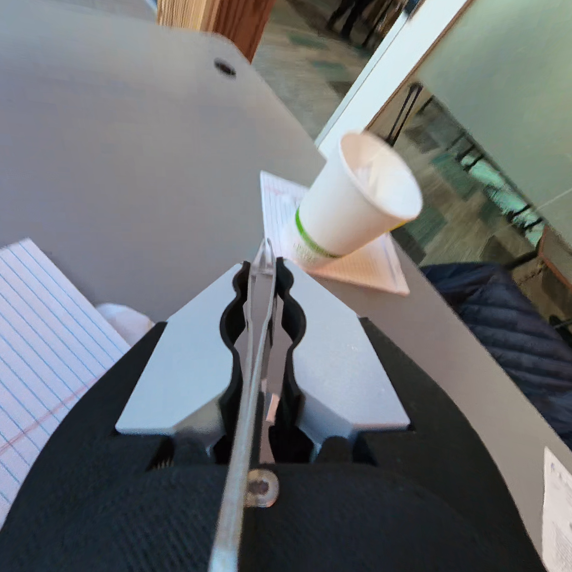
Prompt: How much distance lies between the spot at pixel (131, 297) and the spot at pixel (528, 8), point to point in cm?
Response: Approx. 189.6 centimeters

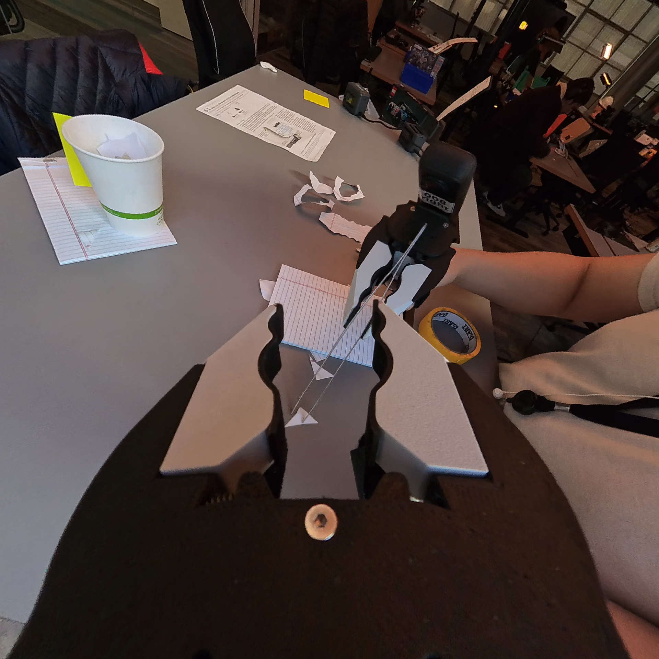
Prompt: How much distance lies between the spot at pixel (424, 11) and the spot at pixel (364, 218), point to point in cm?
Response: Approx. 610.6 centimeters

